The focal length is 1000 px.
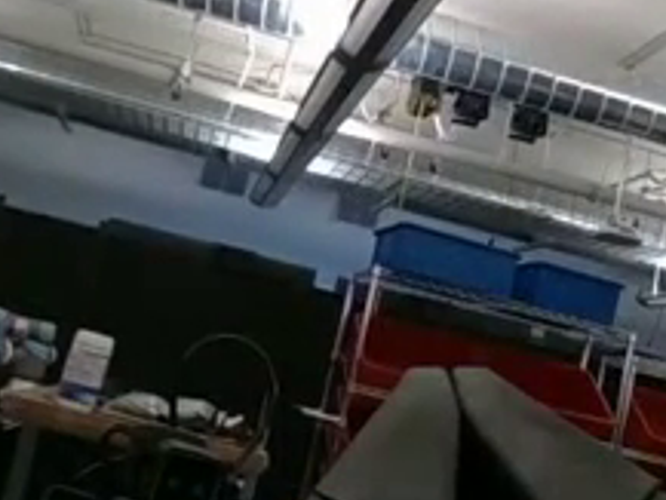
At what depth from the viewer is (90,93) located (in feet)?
15.812

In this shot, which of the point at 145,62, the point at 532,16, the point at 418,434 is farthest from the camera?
the point at 145,62

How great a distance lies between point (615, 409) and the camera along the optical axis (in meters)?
3.738

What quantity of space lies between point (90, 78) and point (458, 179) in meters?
1.867

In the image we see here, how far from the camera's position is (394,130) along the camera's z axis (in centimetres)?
487.3

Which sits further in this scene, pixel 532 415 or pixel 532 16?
pixel 532 16

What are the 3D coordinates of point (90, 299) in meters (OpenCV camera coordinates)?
(-0.965, 0.194, 3.980)

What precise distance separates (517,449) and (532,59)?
14.026 ft

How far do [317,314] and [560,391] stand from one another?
3.262 feet

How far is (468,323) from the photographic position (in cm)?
362.4

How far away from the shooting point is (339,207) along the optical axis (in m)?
5.149

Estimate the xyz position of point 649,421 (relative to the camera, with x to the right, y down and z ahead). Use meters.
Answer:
(1.249, 0.676, 3.903)

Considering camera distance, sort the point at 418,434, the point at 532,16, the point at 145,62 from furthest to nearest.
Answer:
the point at 145,62 > the point at 532,16 > the point at 418,434

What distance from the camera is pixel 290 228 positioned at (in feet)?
16.724

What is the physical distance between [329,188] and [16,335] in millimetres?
2591

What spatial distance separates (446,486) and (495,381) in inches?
0.99

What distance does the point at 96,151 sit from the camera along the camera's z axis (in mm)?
5033

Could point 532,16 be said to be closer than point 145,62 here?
Yes

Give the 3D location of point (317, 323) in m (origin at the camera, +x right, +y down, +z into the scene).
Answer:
(-0.059, 0.291, 3.964)

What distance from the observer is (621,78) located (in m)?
4.106

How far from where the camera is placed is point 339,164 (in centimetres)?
489.9

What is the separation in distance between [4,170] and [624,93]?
9.780 feet
